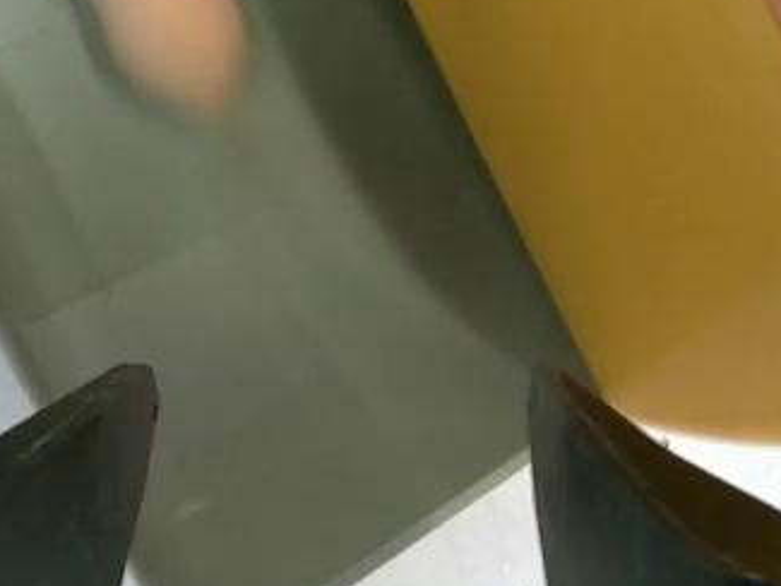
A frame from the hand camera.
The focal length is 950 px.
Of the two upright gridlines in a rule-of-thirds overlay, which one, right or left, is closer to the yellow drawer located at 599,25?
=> right
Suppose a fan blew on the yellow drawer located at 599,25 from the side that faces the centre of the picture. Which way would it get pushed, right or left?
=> right
